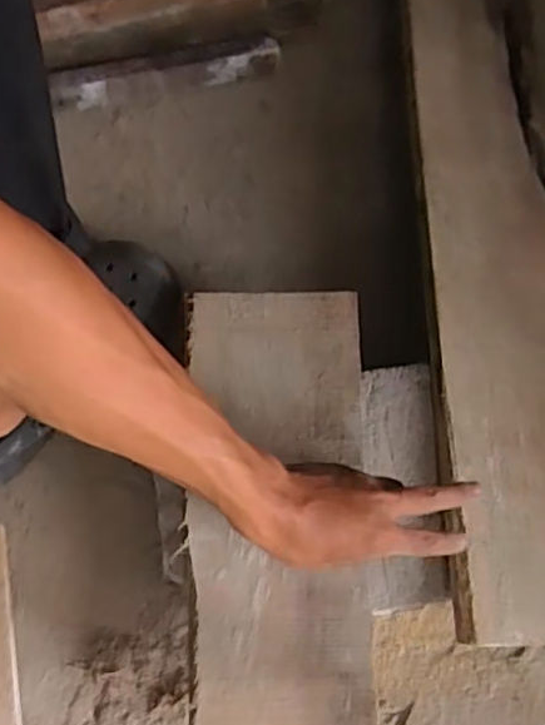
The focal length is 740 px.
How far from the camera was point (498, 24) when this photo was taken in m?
0.801

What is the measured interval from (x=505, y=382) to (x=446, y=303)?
86mm

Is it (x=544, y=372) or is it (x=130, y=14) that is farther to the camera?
(x=130, y=14)

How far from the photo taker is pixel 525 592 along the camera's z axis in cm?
58.7

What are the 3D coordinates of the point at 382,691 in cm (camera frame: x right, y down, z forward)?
(9.6, 28.6, 60.9)

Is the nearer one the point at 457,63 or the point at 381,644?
the point at 381,644

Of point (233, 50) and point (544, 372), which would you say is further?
point (233, 50)

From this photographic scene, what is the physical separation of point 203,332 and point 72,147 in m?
0.282

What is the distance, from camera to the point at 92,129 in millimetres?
775

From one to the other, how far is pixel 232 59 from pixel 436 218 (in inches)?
10.40

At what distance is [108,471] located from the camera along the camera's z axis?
67.2 cm

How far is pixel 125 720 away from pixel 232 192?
1.759ft

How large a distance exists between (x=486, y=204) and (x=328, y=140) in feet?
0.575

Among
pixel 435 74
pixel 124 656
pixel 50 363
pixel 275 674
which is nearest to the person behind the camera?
pixel 50 363

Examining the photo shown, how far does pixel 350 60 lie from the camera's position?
76.9 cm

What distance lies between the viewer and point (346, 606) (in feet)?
1.820

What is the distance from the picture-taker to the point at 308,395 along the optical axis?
23.98 inches

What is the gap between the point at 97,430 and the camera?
1.210 feet

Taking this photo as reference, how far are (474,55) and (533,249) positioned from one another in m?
0.196

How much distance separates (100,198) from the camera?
30.35 inches

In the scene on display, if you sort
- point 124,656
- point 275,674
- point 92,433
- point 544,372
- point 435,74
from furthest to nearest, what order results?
1. point 435,74
2. point 544,372
3. point 124,656
4. point 275,674
5. point 92,433

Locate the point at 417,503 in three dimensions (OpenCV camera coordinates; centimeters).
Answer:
(10.1, 10.0, 51.0)

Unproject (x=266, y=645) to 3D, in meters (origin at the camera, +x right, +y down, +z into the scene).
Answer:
(-0.005, 0.221, 0.548)
